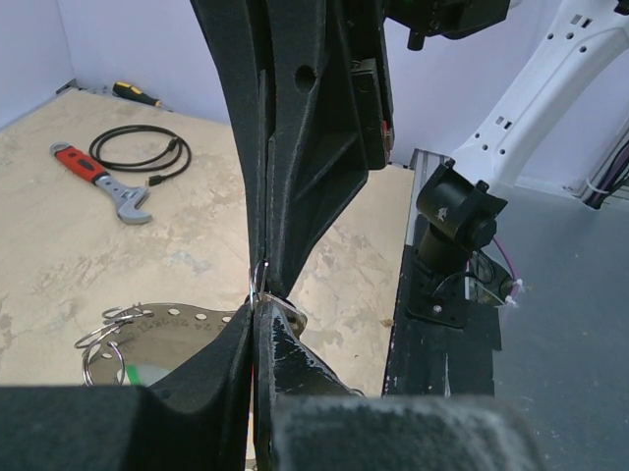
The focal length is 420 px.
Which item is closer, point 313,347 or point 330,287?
point 313,347

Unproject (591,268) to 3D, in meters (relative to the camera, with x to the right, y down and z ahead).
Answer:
(0.390, 0.047, 0.623)

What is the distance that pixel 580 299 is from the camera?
1.877 ft

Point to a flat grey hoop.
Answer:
(175, 319)

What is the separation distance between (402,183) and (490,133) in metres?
0.272

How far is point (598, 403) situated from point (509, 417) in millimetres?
536

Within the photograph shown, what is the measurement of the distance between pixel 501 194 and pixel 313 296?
9.51 inches

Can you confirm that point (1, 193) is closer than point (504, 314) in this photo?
No

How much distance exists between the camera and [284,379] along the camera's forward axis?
0.269 ft

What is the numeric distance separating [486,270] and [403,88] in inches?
13.62

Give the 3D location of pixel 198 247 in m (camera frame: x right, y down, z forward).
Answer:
(-0.156, 0.017, 0.553)

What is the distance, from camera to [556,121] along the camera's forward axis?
44.2 cm

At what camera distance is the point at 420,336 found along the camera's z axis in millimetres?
497

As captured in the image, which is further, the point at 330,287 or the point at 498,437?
the point at 330,287

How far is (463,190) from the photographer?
475mm

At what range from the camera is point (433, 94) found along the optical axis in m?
0.726

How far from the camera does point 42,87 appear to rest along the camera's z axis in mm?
800

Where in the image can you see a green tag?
(145, 374)

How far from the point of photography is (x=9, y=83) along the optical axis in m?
0.725
